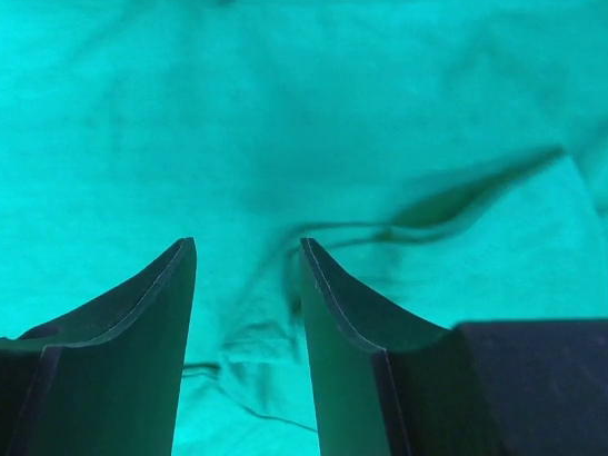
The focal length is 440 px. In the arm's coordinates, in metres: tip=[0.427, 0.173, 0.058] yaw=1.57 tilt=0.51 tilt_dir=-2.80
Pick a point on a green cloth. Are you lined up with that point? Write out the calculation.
Green cloth: pixel (387, 91)
Spot straight below the gripper: (265, 202)
Gap right in the image ≈ 0.046 m
Gap up in the image ≈ 0.048 m
Image right, in the arm's axes = (cos(yaw), sin(yaw)) = (cos(1.57), sin(1.57)) = (0.001, 1.000)
Image up, in the arm's axes = (-sin(yaw), cos(yaw)) = (-1.000, 0.001)
Move = gap right × image right + gap up × image up = 0.046 × (0.001, 1.000) + 0.048 × (-1.000, 0.001) = (-0.048, 0.046) m
Target = tip + move = (0.427, 0.173) + (-0.048, 0.046) = (0.379, 0.219) m
Length of the move = √((-0.048)² + 0.046²) = 0.066 m
Lined up (within 0.02 m)? 0.066 ≥ 0.02, so no
